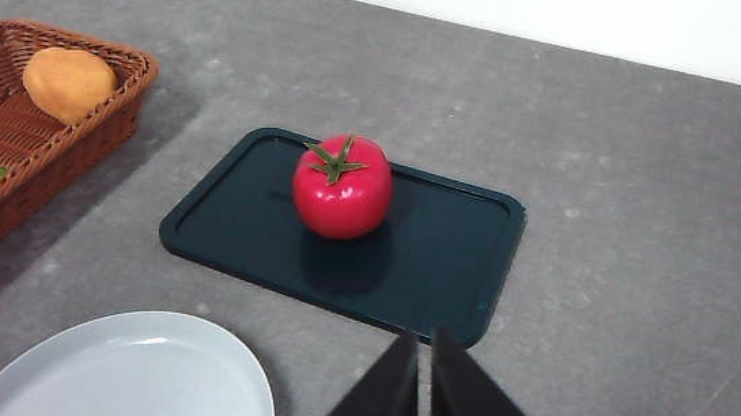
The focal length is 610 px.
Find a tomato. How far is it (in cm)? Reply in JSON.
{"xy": [343, 186], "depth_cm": 45.3}
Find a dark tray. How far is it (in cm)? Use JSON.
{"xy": [438, 258], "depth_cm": 48.3}
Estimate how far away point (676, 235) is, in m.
0.52
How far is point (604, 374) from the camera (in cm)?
42.2
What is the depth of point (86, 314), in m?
0.44
